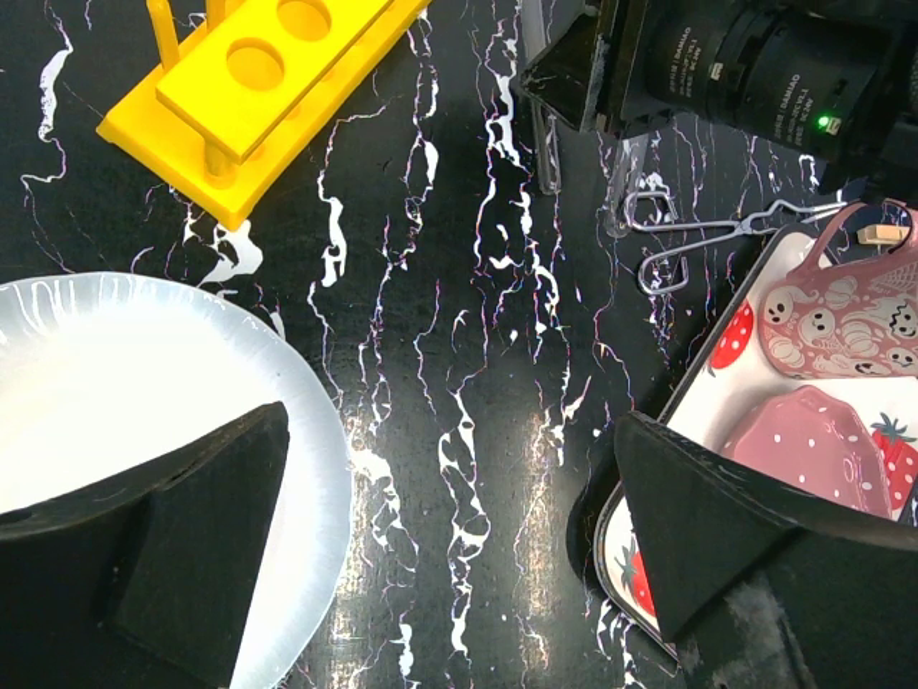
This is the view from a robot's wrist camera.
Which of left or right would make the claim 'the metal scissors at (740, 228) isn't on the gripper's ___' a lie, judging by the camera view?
Right.
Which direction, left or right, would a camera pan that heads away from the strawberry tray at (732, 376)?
Left.
